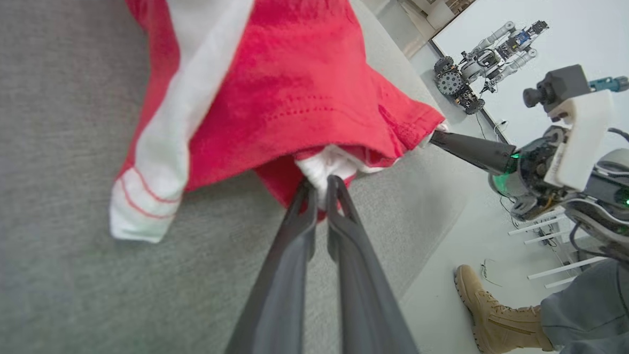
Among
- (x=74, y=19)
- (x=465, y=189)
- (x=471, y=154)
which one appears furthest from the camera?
(x=465, y=189)

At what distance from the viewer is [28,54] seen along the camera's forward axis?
84 mm

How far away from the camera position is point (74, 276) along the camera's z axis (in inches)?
2.96

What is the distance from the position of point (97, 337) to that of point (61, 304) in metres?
0.014

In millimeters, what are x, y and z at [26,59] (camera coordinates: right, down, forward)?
(-101, -41, 83)

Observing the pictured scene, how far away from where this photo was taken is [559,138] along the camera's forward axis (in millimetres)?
187

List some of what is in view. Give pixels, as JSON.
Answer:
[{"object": "red cloth", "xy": [292, 91]}]

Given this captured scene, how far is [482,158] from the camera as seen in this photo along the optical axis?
22.3 cm

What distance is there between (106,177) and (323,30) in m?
0.103

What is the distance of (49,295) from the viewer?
7.0cm

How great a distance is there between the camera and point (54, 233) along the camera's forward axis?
75 mm

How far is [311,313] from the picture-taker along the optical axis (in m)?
0.131

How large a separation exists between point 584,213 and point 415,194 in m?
0.129

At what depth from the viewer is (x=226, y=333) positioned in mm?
101

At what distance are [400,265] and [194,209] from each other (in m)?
0.157

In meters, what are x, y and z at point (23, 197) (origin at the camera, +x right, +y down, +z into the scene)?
(-0.087, 0.006, 0.072)

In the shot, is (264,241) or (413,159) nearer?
(264,241)

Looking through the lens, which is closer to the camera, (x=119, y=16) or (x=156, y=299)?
(x=156, y=299)
